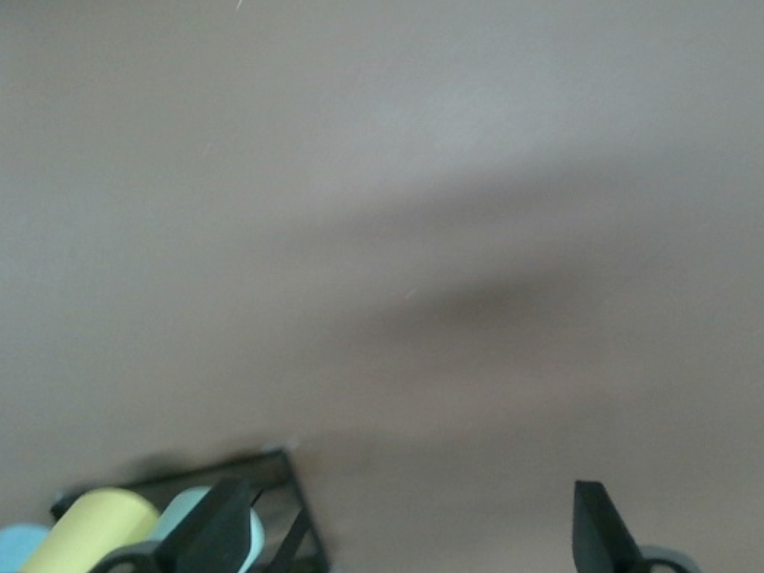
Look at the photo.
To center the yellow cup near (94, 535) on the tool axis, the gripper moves 230 mm left and 128 mm down.
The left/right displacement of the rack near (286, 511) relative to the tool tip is 134 mm left.
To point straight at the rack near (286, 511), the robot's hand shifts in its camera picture down.
